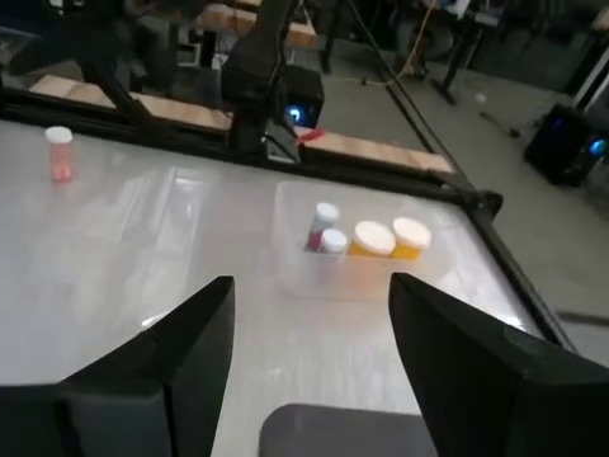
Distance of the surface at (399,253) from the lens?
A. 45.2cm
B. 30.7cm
A
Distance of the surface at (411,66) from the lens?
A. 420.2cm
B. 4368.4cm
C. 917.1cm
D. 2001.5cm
A
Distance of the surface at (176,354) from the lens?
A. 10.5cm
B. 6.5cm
B
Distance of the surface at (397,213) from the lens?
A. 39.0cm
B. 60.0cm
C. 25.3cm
B
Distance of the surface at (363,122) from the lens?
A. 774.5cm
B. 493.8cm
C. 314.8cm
C
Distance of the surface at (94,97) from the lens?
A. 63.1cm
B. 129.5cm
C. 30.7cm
A
